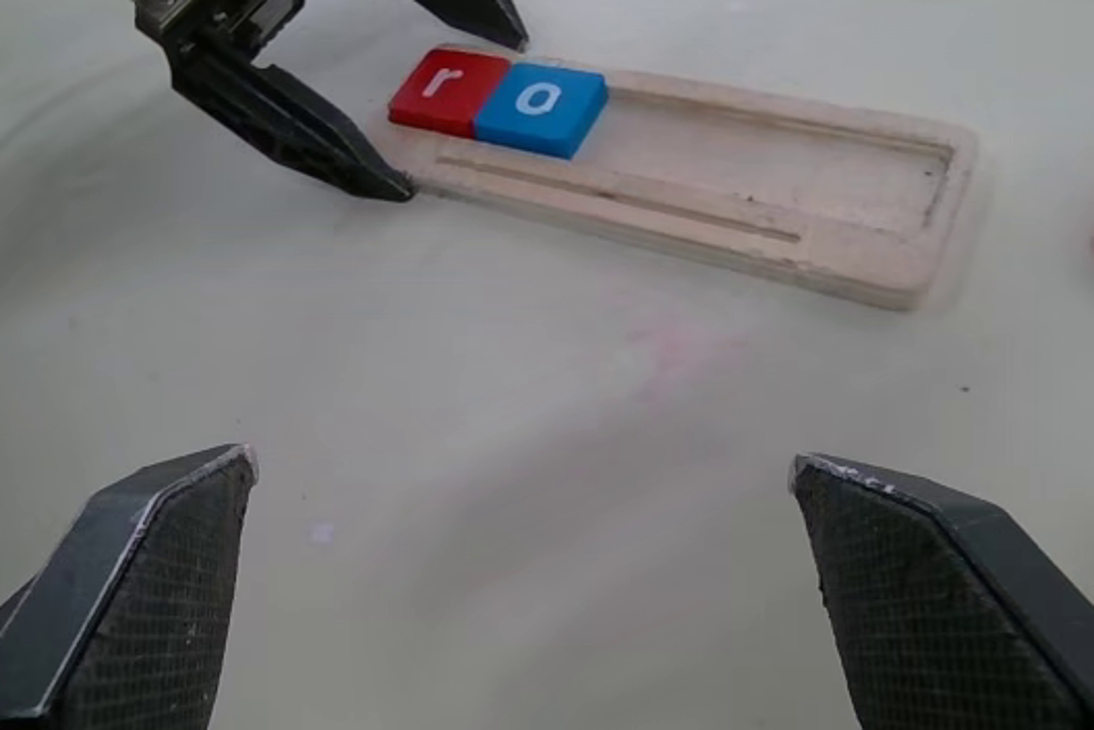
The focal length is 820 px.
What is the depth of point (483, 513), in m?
0.176
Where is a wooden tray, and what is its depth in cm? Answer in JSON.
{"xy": [819, 195], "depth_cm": 20.0}
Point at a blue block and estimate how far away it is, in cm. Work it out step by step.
Position in the image: (541, 110)
Endpoints: (490, 98), (595, 119)
Span in the image = √((595 - 490)² + (119 - 98)²) = 107 px
True span ≈ 3.2 cm
Depth = focal length × true span / span in the image = 820 × 3.2 / 107 = 24.5 cm
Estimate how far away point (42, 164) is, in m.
0.296
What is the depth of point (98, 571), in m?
0.066
